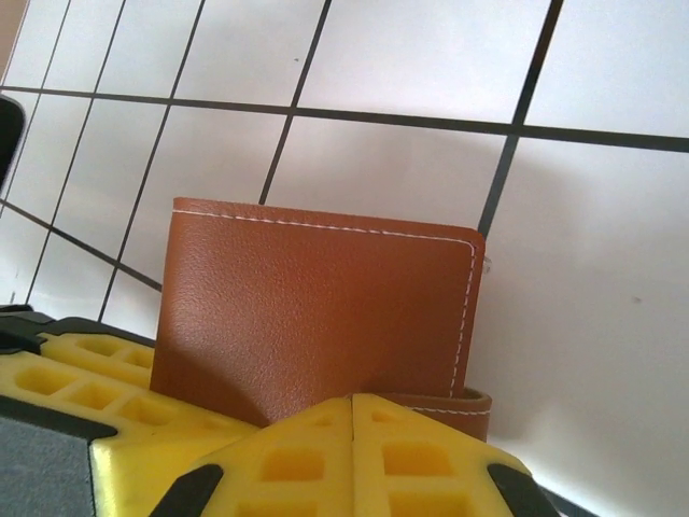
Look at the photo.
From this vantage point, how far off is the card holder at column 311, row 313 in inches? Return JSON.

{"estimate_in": 3.7}

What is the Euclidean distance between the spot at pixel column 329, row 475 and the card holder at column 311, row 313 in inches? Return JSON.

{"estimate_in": 1.5}

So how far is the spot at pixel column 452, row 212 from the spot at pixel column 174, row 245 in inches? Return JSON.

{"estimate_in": 3.5}

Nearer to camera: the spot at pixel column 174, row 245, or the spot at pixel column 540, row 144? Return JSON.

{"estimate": "spot at pixel column 174, row 245"}

